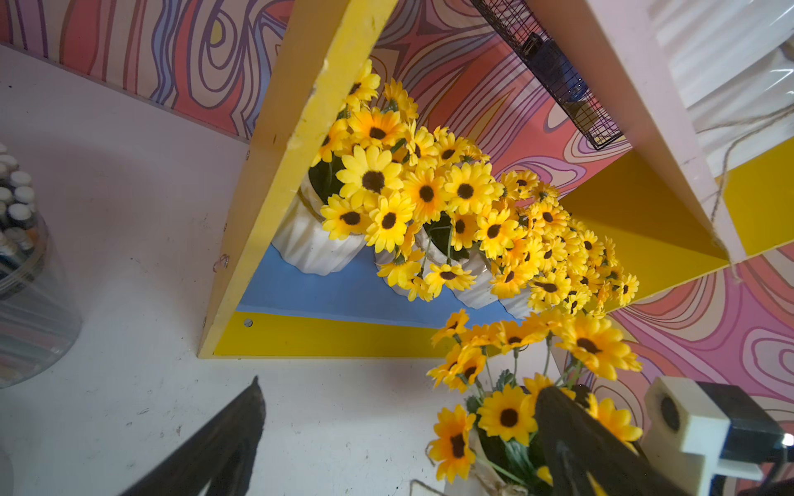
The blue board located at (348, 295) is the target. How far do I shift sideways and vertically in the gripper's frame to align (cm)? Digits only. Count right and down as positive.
-5.1, 8.6
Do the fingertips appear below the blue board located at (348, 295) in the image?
yes
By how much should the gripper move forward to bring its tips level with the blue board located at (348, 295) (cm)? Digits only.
17.2
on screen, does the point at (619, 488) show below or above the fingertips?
below
